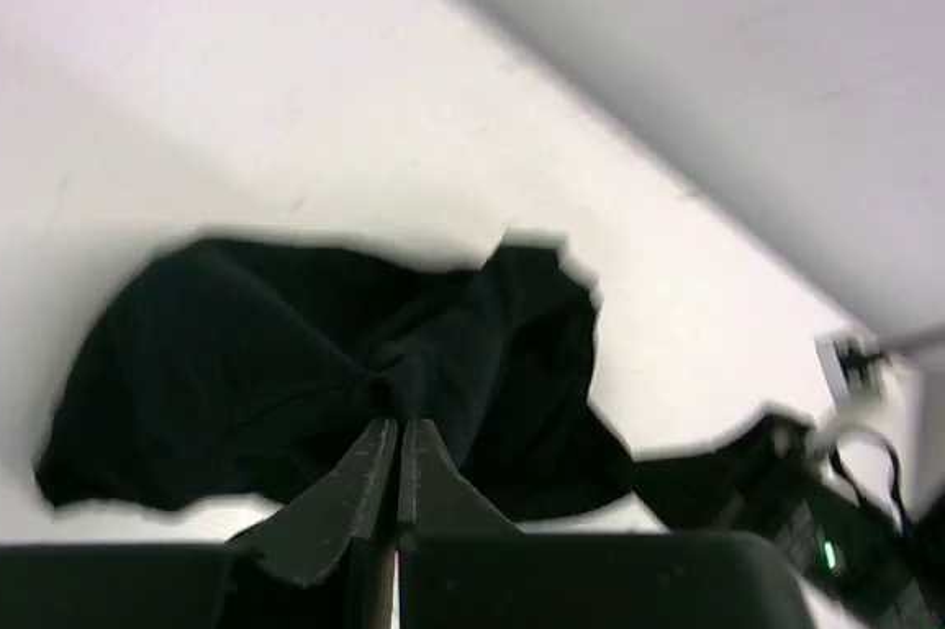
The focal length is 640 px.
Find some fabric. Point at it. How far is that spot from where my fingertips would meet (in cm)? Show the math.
Where the fingertips would meet: pixel (400, 433), depth ≈ 14.9 cm
Fabric: pixel (361, 325), depth ≈ 44.2 cm
Forward = object depth - fingertip depth = 44.2 - 14.9 = 29.3 cm
Right of the fingertips ≈ -3.8 cm
Down from the fingertips ≈ -4.2 cm
Distance = sqrt(forward^2 + right^2 + down^2) = sqrt(29.3^2 + (-3.8)^2 + (-4.2)^2) = 29.8 cm
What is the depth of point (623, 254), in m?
0.590
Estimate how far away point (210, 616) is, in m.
0.032
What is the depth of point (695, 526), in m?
0.391
